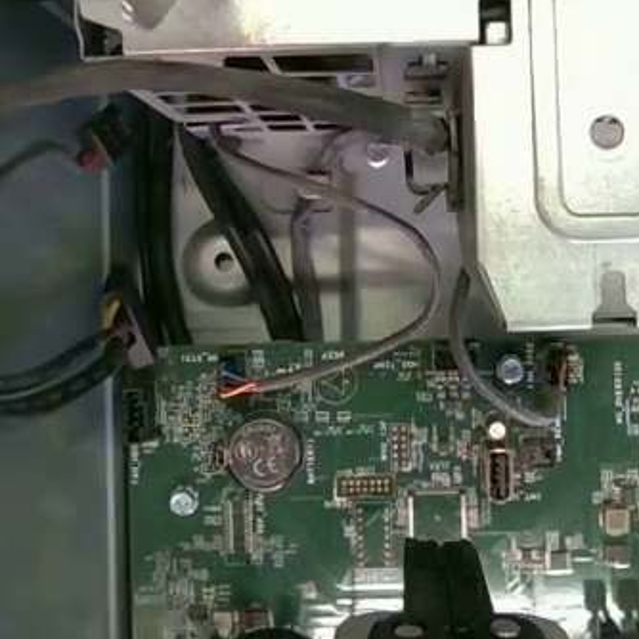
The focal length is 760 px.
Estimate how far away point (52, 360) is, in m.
0.164
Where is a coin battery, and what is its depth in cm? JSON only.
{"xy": [261, 450], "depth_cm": 21.1}
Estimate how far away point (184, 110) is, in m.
0.192
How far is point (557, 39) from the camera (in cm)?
13.8
